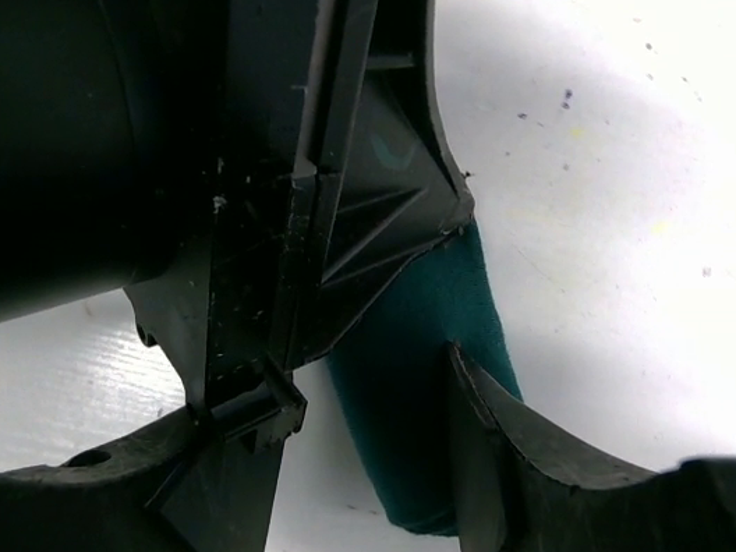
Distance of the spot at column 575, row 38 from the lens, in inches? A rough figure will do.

About 7 in

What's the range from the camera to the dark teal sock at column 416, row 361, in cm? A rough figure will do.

About 15 cm

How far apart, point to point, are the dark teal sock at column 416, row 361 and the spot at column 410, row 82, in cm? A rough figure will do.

About 8 cm

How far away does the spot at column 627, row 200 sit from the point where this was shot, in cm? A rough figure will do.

About 17 cm

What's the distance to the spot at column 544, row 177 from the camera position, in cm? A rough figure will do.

About 17 cm

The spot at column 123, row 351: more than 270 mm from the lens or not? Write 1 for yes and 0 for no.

0

